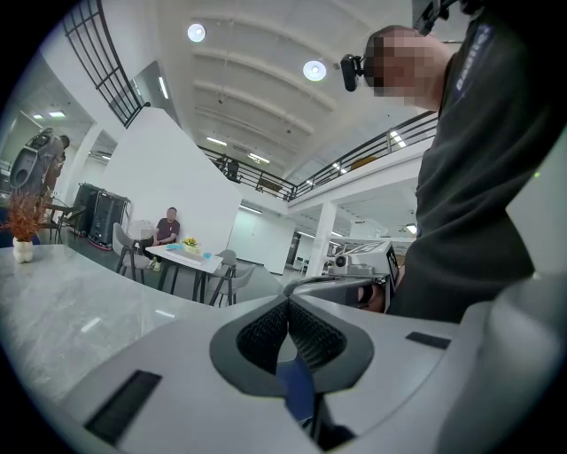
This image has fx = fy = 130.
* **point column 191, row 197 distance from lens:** 2.62 m
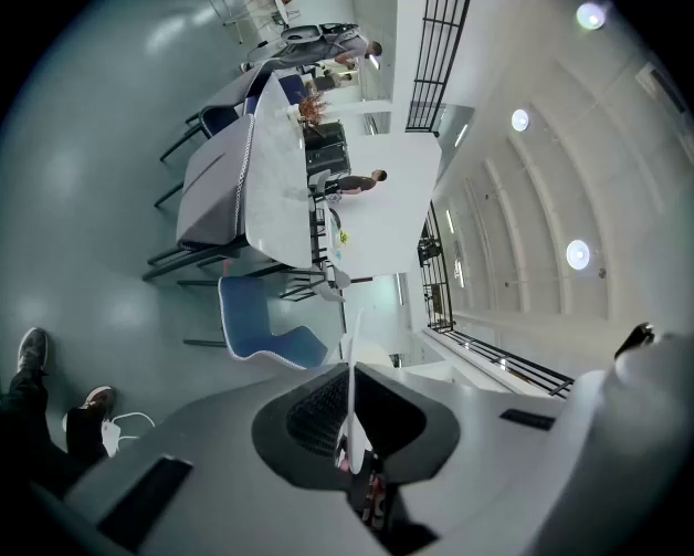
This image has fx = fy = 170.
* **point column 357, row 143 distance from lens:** 3.82 m
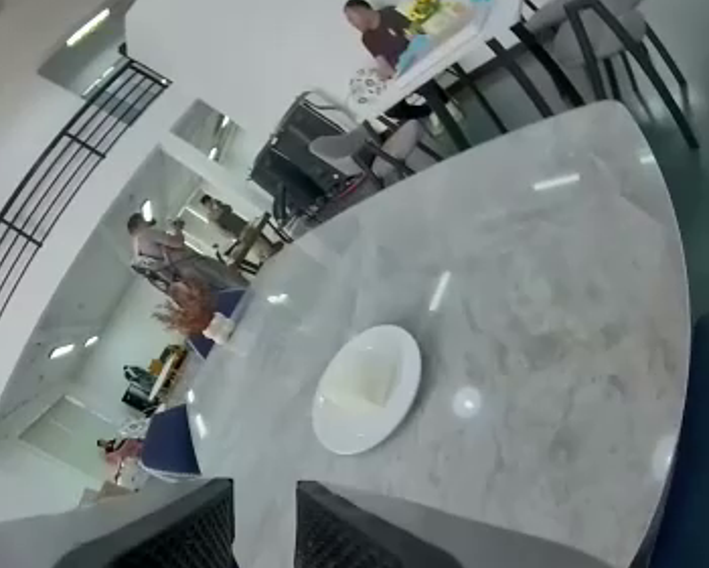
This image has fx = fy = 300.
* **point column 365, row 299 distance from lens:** 0.46 m
